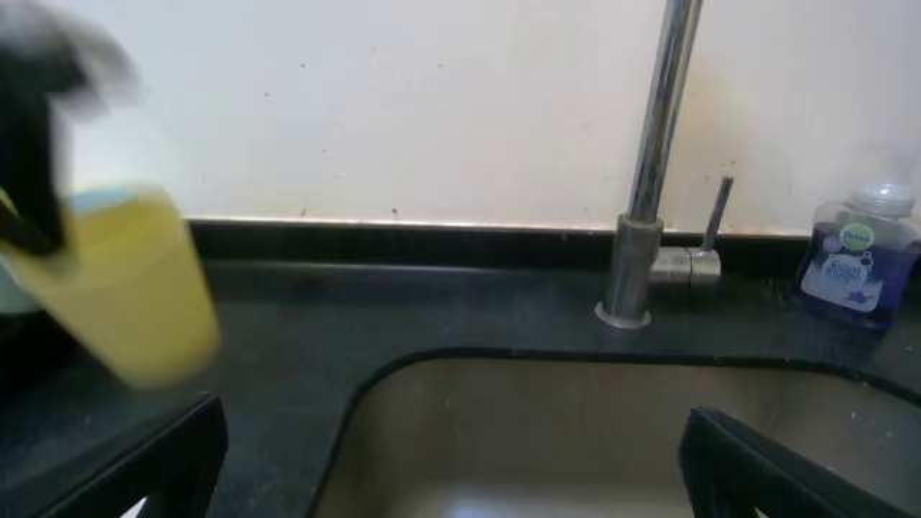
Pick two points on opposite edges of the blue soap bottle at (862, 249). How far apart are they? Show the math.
Actual size ≈ 12.2 cm
Edges: (841, 320), (882, 185)
Size in the image = √((882 − 841)² + (320 − 185)²) = 141 px
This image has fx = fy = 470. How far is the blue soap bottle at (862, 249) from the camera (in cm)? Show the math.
Distance from the camera = focal length × actual size ÷ size in the image = 470 × 12.2 ÷ 141 = 40.7 cm
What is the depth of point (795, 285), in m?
0.46
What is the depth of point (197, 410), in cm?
8.7
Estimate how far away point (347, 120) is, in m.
0.46
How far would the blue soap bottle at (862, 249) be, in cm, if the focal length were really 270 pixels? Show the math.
Distance from the camera = focal length × actual size ÷ size in the image = 270 × 12.2 ÷ 141 = 23.4 cm
